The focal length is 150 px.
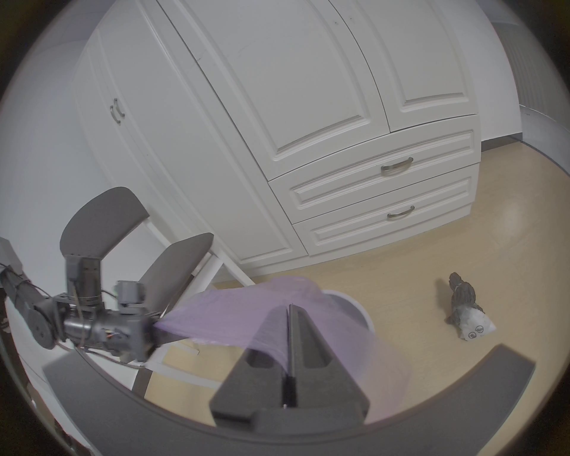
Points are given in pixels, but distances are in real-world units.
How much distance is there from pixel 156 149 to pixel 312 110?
551mm

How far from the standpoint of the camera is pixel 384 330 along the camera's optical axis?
1.204ft

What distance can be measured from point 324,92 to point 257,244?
588 mm

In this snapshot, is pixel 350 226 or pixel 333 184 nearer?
pixel 333 184

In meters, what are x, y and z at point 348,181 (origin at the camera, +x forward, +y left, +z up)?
(0.440, -0.195, 0.143)

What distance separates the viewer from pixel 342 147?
384 mm

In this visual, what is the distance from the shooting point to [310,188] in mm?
472

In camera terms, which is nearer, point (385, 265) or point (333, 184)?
point (333, 184)

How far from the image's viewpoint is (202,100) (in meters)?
0.328

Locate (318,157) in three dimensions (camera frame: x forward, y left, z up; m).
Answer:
(0.411, -0.098, 0.202)

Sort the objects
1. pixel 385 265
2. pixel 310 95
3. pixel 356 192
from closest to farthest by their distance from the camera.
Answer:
pixel 310 95
pixel 356 192
pixel 385 265

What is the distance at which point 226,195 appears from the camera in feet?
1.714

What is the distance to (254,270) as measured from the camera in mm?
789

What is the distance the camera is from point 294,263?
718 mm

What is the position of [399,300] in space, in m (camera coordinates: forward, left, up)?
(0.407, -0.382, -0.239)

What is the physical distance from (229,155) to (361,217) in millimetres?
493

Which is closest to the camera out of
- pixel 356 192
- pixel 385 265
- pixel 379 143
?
pixel 379 143

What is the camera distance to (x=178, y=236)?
2.291ft

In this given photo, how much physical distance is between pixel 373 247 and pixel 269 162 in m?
0.537

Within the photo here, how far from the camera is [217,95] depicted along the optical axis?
324 millimetres

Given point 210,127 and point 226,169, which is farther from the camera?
point 226,169

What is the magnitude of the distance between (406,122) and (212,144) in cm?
57.7

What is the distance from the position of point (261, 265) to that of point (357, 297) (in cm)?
46.0
